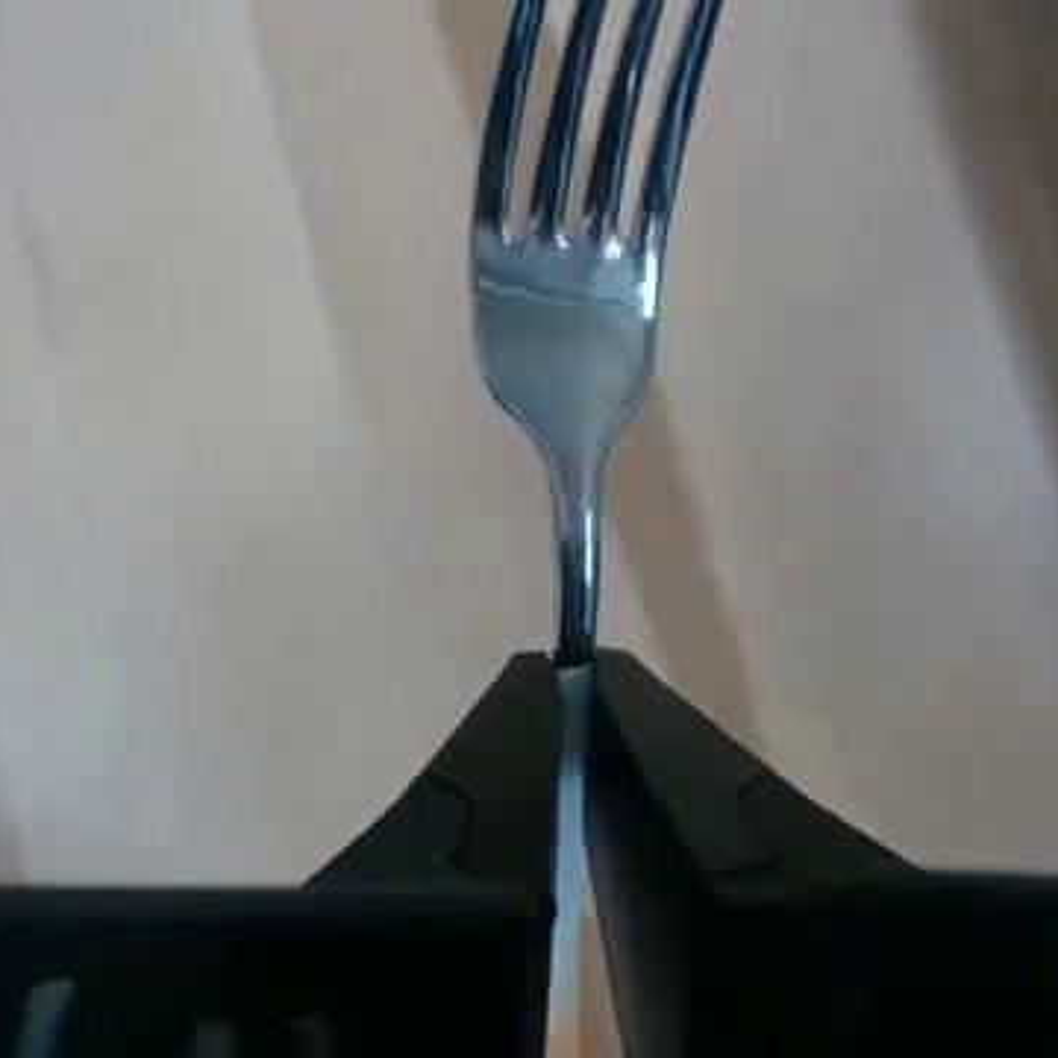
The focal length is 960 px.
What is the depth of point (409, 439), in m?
0.114
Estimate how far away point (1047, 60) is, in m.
0.096
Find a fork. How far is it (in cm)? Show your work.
Pixel: (562, 277)
Edges: (474, 303), (653, 337)
Size in pixels = √((653 - 474)² + (337 - 303)²) = 182 px
True size ≈ 2.0 cm
Depth = focal length · true size / size in pixels = 960 · 2.0 / 182 = 10.5 cm
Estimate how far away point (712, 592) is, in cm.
10.6
